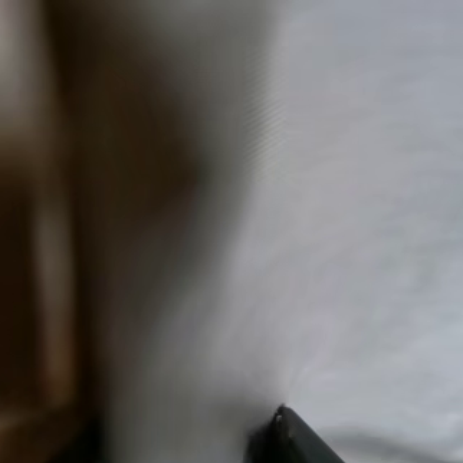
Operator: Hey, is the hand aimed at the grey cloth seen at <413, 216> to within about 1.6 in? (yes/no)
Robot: No
